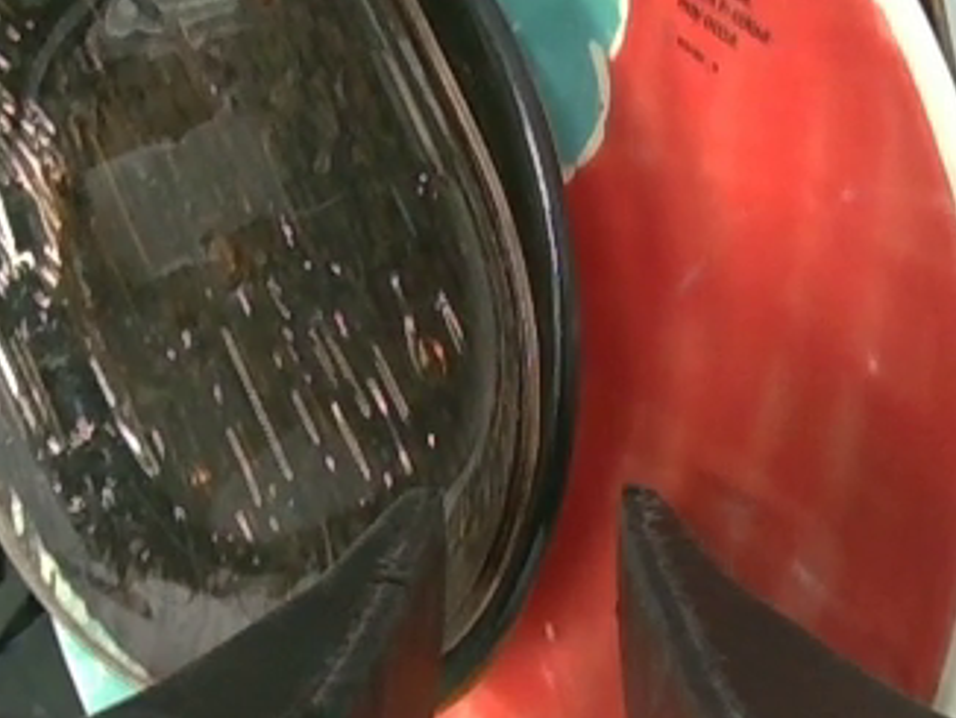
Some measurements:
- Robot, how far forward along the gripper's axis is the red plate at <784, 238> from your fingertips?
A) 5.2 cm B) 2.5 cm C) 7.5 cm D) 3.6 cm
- B
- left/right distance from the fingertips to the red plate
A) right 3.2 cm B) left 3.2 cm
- A
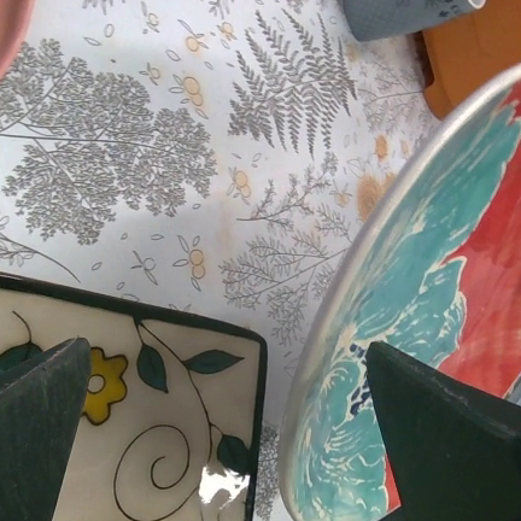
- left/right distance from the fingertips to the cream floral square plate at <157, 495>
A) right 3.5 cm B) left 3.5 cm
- B
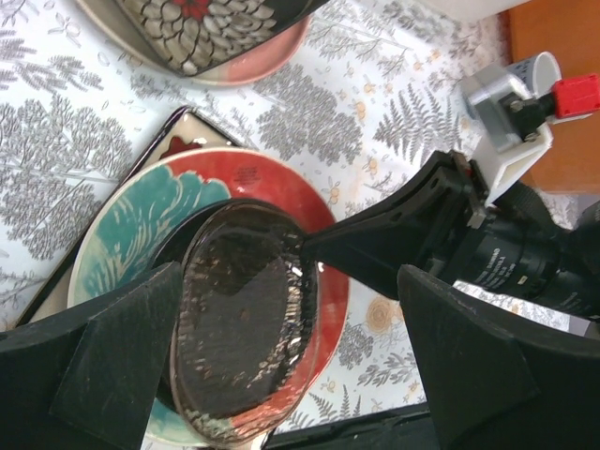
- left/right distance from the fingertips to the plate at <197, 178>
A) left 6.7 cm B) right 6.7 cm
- A
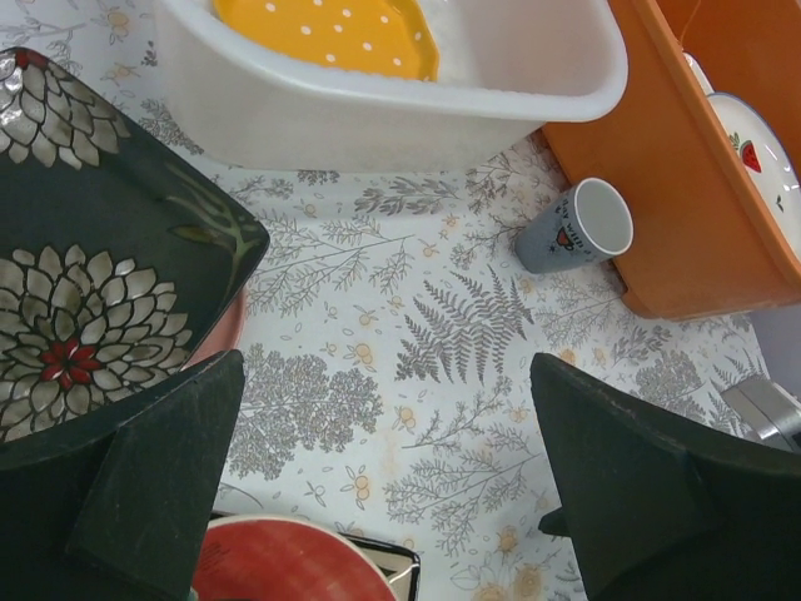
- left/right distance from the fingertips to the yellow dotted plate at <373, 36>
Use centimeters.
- Left 1.6 cm.
